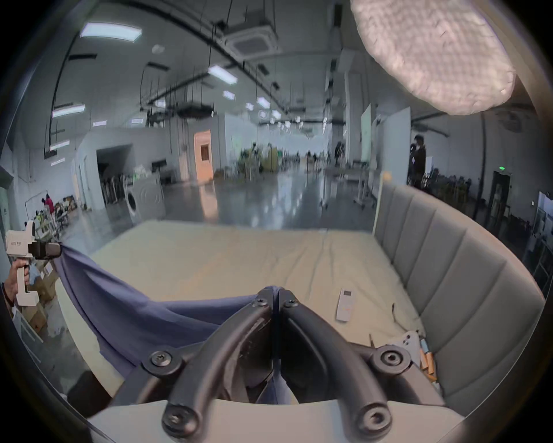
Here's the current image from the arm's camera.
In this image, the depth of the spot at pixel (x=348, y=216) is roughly 2.555 meters.
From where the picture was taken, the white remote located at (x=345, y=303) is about 0.501 meters away.
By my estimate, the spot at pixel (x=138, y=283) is 0.569 meters from the camera.
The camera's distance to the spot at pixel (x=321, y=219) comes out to 2.495 meters.
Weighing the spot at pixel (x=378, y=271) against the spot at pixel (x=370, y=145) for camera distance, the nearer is the spot at pixel (x=378, y=271).
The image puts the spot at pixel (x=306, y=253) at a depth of 0.820 meters.
